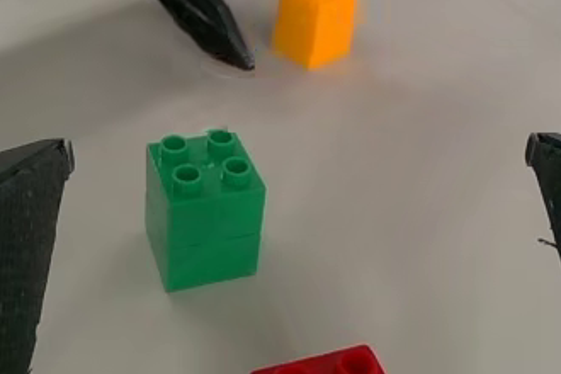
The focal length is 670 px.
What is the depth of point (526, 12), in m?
0.46
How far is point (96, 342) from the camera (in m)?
0.20
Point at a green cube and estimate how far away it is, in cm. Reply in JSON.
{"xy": [204, 186], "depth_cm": 20.8}
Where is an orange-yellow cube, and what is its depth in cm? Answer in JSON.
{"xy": [318, 4], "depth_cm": 33.6}
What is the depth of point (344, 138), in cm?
30.6
